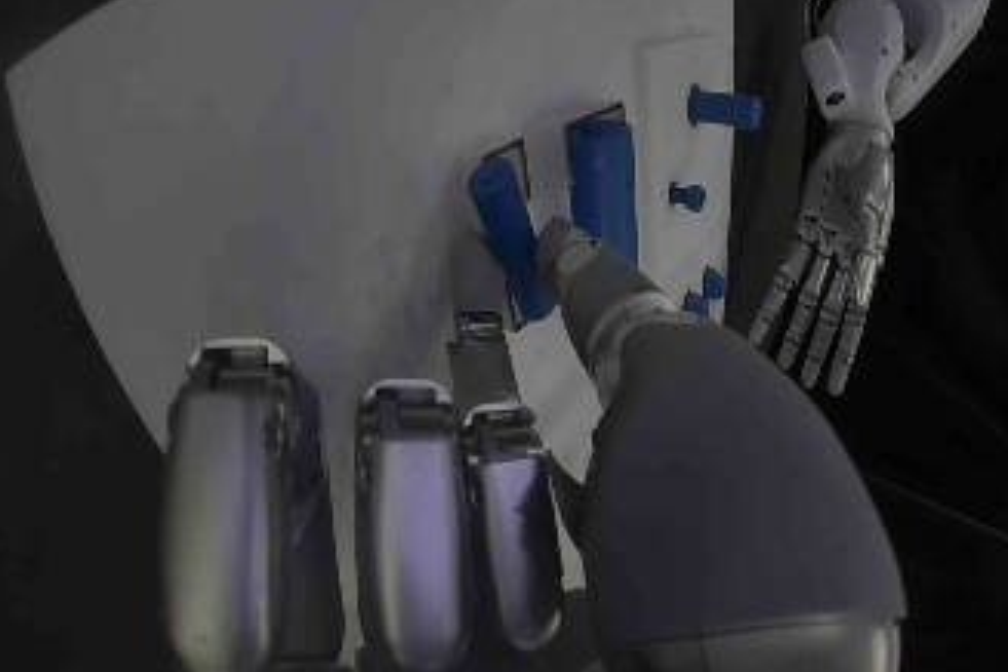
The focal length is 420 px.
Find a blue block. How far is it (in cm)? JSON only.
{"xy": [599, 171], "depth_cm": 15.2}
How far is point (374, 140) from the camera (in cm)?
11.2
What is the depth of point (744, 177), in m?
0.380
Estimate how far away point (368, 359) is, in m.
0.128
